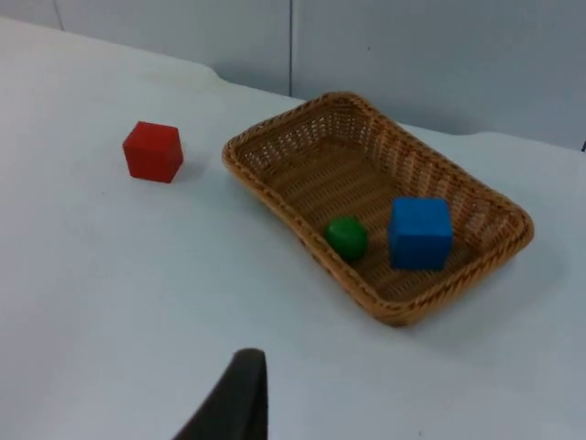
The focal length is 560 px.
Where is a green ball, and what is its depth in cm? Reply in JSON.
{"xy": [346, 236], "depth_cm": 53.1}
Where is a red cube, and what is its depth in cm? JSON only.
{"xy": [151, 147], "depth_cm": 62.5}
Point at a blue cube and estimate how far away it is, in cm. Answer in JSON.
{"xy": [419, 234], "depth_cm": 50.7}
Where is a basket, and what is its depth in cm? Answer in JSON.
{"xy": [328, 159], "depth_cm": 66.3}
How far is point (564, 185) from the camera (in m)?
0.659
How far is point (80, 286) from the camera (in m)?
0.548
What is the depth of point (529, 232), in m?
0.513
